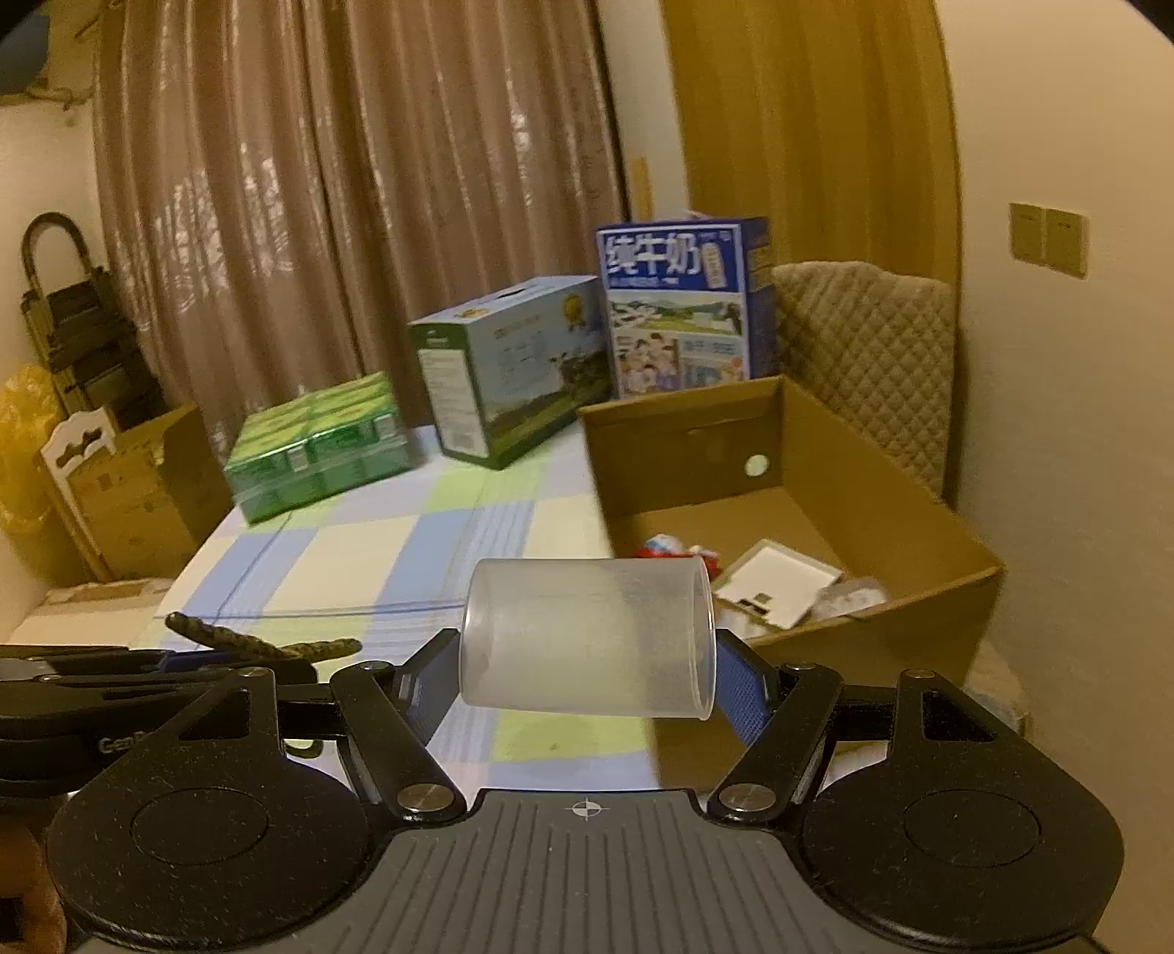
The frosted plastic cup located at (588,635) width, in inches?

I'd estimate 1.7 inches.

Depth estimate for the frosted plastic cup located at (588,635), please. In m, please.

Around 0.133 meters.

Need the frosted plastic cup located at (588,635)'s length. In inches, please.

I make the frosted plastic cup located at (588,635) about 2.5 inches.

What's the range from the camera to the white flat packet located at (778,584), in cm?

It's about 45.1 centimeters away.

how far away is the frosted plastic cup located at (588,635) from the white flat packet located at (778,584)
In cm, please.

~36.0 centimeters

